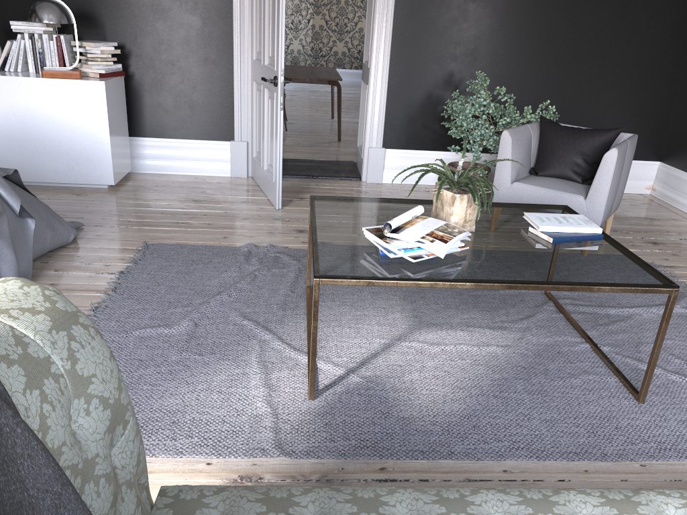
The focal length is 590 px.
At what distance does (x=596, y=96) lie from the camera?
5632 mm

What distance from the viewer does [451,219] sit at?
2733mm

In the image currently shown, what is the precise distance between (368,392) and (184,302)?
3.98 ft

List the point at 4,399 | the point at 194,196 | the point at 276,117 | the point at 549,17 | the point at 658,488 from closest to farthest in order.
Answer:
the point at 4,399
the point at 658,488
the point at 276,117
the point at 194,196
the point at 549,17

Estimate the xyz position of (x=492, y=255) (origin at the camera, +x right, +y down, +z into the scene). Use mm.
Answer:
(638, -61, 2543)

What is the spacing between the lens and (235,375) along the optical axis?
258cm

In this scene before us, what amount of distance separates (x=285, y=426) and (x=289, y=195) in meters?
3.18

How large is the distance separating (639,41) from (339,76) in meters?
3.51

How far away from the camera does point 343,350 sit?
111 inches

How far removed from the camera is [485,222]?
2.96m

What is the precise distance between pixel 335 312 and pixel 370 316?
0.63 feet

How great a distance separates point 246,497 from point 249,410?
1.01m

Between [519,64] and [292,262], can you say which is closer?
[292,262]

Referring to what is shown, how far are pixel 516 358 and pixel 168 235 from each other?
250 centimetres

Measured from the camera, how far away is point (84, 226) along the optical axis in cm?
417

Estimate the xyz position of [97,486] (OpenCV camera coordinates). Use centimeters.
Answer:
(-43, 38, 105)

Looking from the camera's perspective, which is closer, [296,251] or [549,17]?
[296,251]

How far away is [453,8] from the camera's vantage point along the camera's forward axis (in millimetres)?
5244

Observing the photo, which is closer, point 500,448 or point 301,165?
point 500,448

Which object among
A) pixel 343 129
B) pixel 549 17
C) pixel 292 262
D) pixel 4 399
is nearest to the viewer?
pixel 4 399

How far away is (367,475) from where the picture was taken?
6.80 ft

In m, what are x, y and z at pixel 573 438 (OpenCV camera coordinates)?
(0.90, 0.66, 2.32)

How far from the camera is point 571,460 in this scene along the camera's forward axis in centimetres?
220
